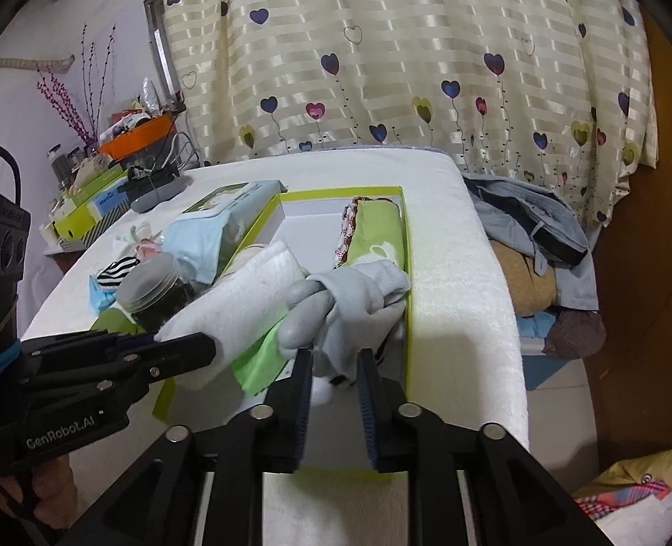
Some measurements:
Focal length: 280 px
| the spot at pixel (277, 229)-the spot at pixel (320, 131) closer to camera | spot at pixel (277, 229) |
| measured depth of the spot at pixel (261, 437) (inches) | 2.6 |
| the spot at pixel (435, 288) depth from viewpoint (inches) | 8.8 |
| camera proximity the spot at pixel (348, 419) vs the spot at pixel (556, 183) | spot at pixel (348, 419) |
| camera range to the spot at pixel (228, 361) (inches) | 5.8 |
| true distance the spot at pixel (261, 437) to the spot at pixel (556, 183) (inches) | 35.3 |
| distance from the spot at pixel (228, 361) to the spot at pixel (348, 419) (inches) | 3.1 |
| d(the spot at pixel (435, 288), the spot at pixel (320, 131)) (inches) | 24.8 |
